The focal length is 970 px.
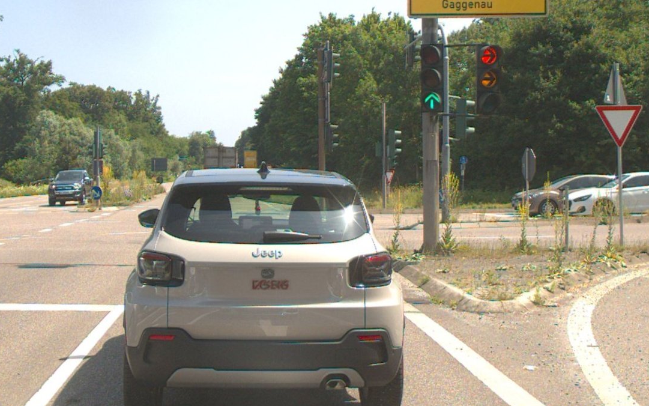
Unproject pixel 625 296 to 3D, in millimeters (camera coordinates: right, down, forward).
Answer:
(3766, 1117, 12437)

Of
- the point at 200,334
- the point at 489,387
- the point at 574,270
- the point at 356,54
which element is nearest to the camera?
the point at 200,334

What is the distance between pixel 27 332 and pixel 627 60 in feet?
165

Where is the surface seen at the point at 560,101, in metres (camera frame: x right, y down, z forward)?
(13.10, -5.39, 54.64)

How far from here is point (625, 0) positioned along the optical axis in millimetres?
59212

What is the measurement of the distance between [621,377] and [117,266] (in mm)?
10014

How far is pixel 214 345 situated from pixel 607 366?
3.92m

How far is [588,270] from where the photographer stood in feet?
46.9

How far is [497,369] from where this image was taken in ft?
25.9

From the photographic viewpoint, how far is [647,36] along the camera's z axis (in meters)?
57.4

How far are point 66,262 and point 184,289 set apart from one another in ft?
37.7

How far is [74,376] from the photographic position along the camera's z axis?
7235 mm

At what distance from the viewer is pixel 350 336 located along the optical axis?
5.60 meters

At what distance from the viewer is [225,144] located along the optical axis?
246ft

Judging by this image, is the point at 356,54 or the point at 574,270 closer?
the point at 574,270

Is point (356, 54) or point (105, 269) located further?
point (356, 54)

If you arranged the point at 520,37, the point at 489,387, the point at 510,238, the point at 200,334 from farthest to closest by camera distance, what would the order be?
the point at 520,37 > the point at 510,238 > the point at 489,387 > the point at 200,334

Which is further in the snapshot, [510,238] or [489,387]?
[510,238]

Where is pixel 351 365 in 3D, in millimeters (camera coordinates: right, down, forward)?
(153, 881, 5581)

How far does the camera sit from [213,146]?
7492 cm

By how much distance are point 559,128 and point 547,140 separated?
99 centimetres

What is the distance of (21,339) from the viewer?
8.79 metres

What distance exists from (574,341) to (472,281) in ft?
12.0
